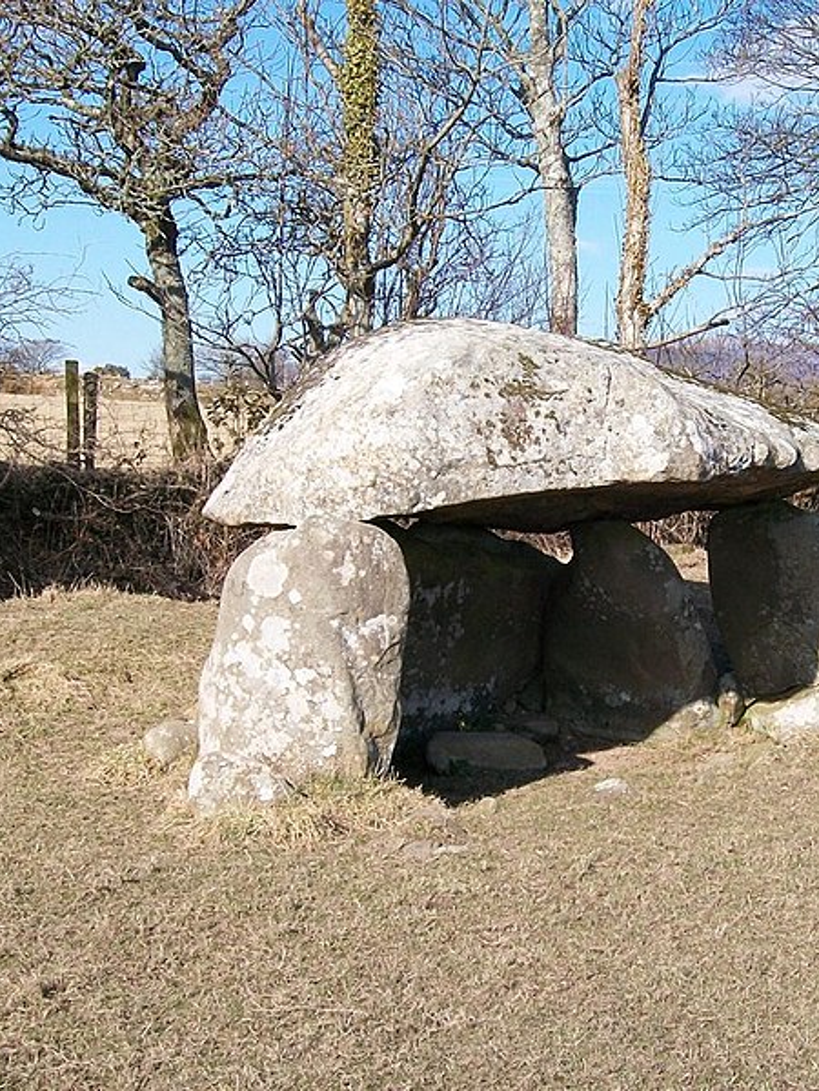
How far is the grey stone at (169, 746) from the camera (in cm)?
609.8
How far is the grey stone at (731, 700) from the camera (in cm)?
726.2
